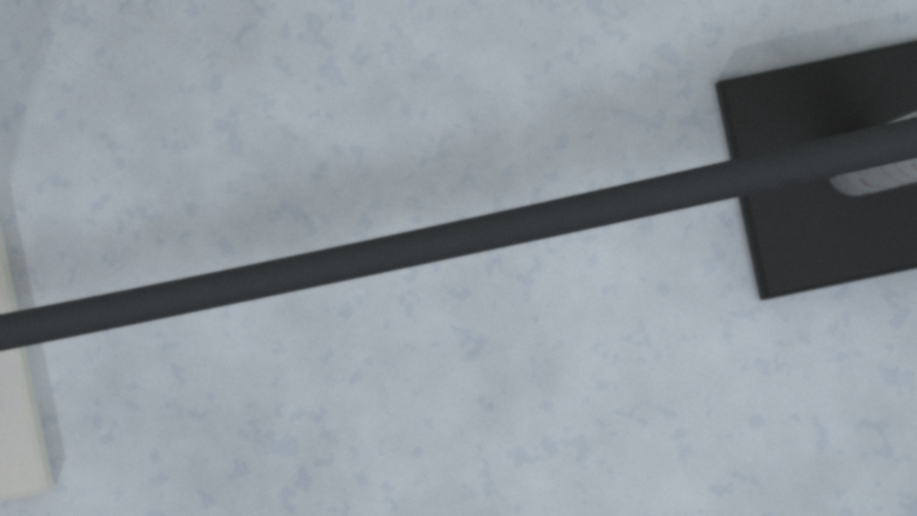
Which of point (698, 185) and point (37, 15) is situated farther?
point (37, 15)

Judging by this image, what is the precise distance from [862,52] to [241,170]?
0.830 feet

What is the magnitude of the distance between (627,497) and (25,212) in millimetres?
269

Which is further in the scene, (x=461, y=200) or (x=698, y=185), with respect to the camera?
(x=461, y=200)

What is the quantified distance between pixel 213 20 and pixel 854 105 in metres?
0.26

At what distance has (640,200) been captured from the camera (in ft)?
1.80

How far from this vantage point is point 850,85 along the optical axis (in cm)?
71.5

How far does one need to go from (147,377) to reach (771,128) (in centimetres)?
26.9

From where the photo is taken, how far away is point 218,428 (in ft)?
2.39

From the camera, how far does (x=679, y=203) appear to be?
1.787 feet

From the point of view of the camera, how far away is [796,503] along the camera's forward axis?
72.8 cm

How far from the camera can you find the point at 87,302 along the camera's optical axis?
0.57m

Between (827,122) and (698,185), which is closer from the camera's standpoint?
(698,185)

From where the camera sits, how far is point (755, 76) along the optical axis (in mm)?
716

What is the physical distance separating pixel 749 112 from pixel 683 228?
0.176 ft

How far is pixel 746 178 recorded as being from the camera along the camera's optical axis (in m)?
0.53

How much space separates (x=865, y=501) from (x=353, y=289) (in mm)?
224

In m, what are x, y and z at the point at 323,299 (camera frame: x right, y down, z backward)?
(-0.055, 0.017, -0.730)

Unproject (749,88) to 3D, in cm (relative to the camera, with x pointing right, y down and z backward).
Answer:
(11.5, -6.7, -71.6)

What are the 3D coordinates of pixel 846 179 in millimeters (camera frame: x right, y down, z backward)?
(148, -30, -688)

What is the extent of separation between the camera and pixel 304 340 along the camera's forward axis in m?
0.73
